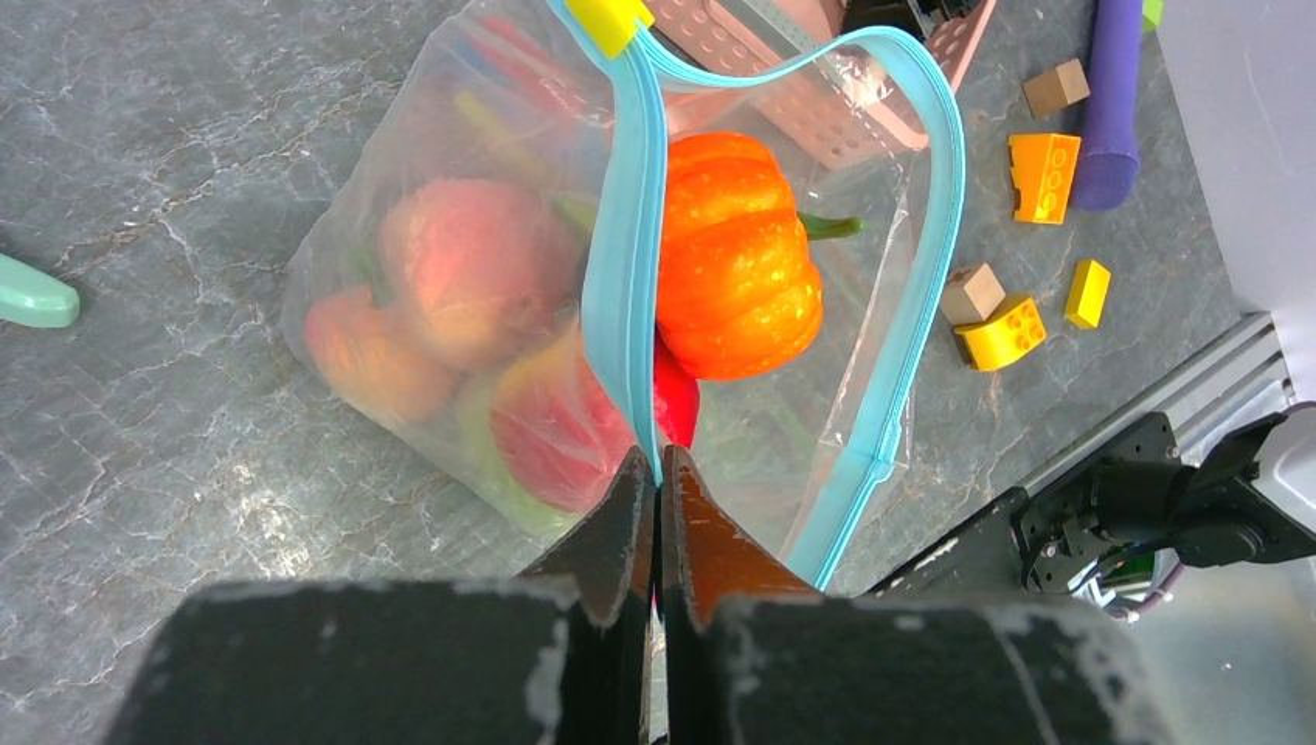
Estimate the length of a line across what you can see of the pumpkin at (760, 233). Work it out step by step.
Actual size ≈ 6.9 cm
Edges: (748, 376), (768, 150)
Size in pixels = sqrt((768 - 748)^2 + (376 - 150)^2) = 227 px
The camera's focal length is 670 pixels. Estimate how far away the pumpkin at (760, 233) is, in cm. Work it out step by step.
Depth = focal length * actual size / size in pixels = 670 * 6.9 / 227 = 20.4 cm
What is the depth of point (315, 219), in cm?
32.3
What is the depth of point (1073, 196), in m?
0.526
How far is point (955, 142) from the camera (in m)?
0.195
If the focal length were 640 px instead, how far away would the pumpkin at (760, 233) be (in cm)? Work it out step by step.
Depth = focal length * actual size / size in pixels = 640 * 6.9 / 227 = 19.5 cm
